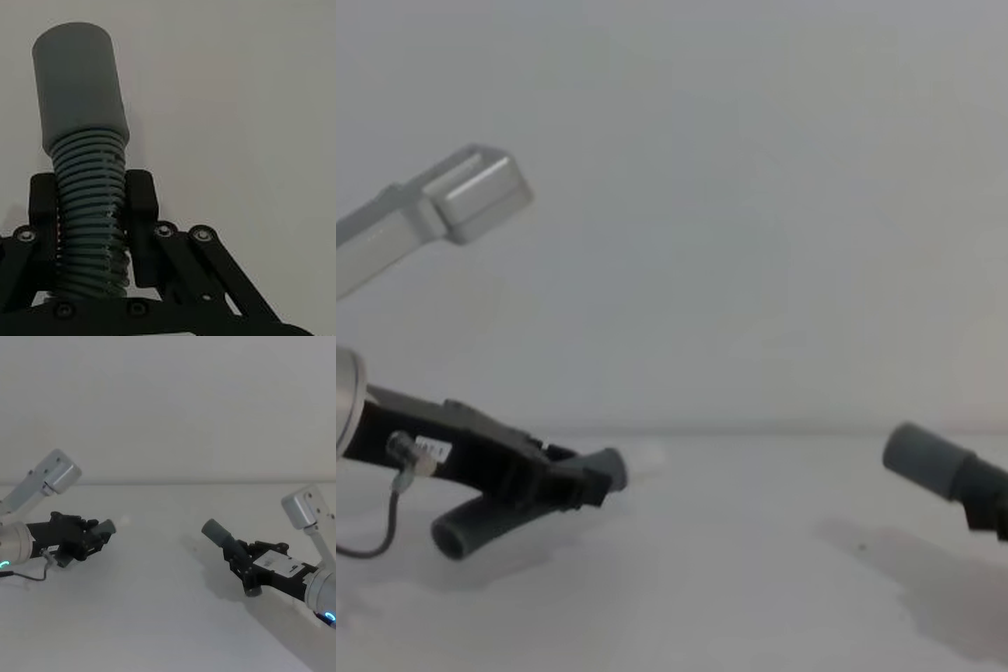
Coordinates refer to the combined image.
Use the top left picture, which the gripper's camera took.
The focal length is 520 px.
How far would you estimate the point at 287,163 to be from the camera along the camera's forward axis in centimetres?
25.5

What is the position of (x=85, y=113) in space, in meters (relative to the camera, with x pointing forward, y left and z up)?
(0.172, 0.028, 0.018)

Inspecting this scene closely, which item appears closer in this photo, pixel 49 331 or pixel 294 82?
pixel 49 331

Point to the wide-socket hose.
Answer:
[89,215]

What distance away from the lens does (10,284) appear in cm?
13.8

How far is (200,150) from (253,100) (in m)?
0.040

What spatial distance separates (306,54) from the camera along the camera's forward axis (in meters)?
0.288

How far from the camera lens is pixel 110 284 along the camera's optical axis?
0.159m

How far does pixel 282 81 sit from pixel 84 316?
19.2cm

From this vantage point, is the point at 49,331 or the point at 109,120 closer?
the point at 49,331

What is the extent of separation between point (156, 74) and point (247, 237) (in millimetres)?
96

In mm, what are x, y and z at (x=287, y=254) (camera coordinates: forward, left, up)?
(235, -49, -36)

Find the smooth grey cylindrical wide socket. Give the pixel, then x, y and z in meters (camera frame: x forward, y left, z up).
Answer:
(76, 88), at (0.175, 0.031, 0.027)

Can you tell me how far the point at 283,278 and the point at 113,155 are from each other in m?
0.100

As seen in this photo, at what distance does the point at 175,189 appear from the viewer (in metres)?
0.246

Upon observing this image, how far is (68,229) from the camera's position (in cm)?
16.3

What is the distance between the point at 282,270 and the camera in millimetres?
232

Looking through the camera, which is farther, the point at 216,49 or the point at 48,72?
the point at 216,49

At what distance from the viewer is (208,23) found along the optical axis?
0.981 feet
